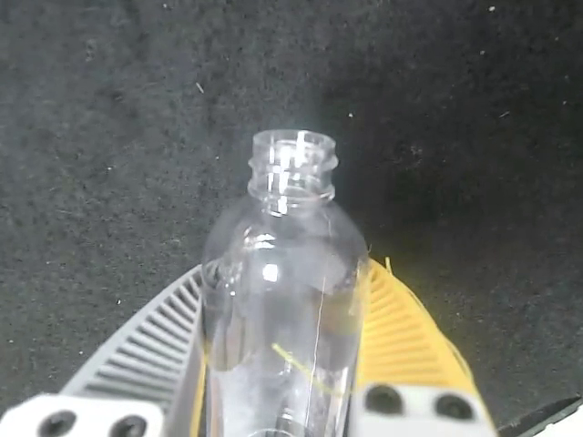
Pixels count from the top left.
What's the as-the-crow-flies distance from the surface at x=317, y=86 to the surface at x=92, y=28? around 6.7 centimeters
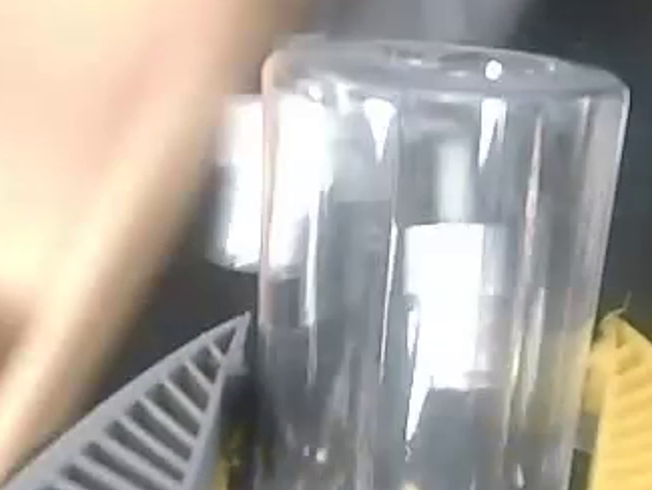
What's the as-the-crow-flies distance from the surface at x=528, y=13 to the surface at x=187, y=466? around 15.7 centimeters
